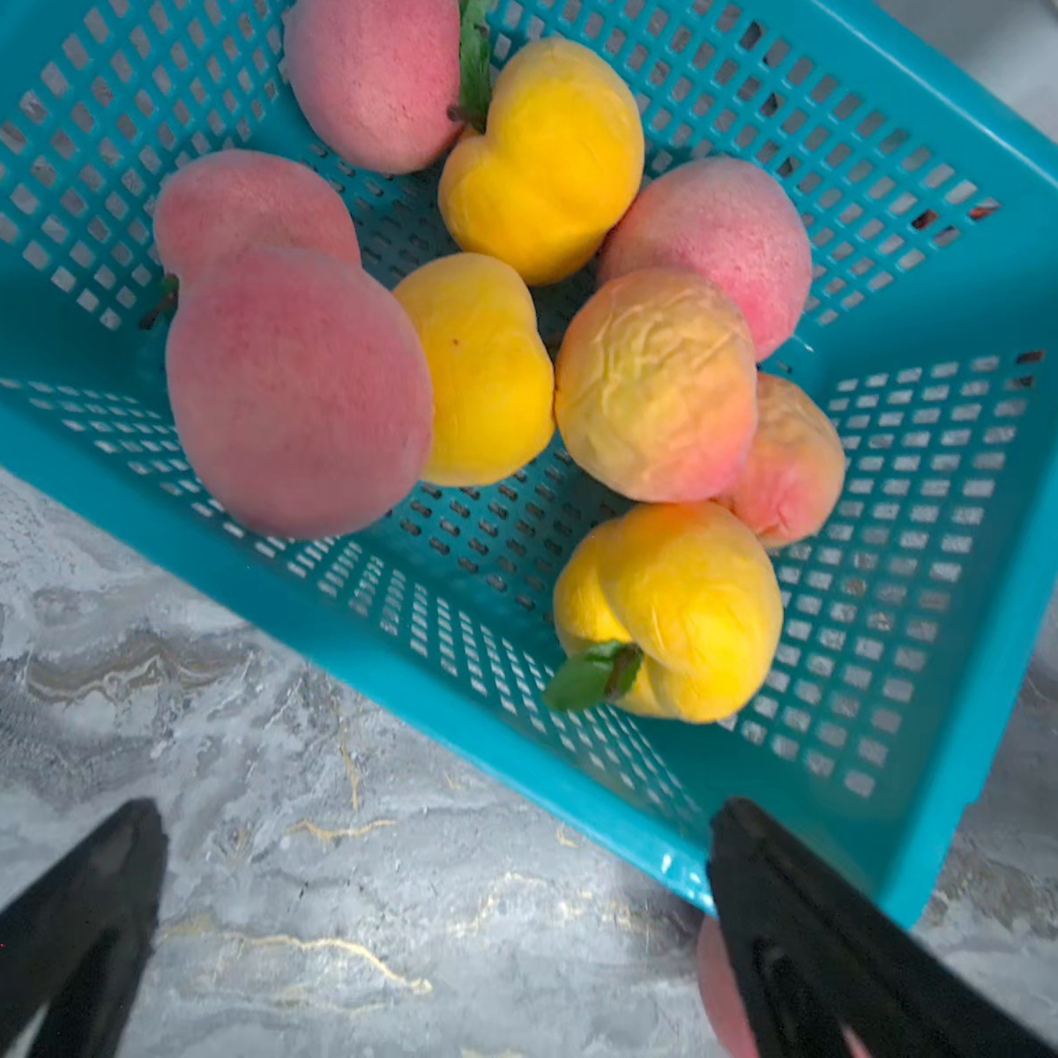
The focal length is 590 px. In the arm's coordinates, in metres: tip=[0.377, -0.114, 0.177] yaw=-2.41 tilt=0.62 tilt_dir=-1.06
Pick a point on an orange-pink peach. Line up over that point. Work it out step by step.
Orange-pink peach: at (300, 383)
Where the gripper would land: (408, 739)
Offset right in the image: about -0.027 m
Offset up in the image: about 0.082 m
Image right, in the arm's axes = (cos(yaw), sin(yaw)) = (cos(-2.41), sin(-2.41)) = (-0.744, -0.668)
Image up, in the arm's axes = (-sin(yaw), cos(yaw)) = (0.668, -0.744)
Move = offset right * image right + offset up * image up = -0.027 * (-0.744, -0.668) + 0.082 * (0.668, -0.744) = (0.075, -0.043) m
Goal = tip + move = (0.377, -0.114) + (0.075, -0.043) = (0.452, -0.157) m
Length of the move = sqrt(0.075^2 + (-0.043)^2) = 0.086 m
Already lined up (within 0.02 m)? 0.086 >= 0.02, so no
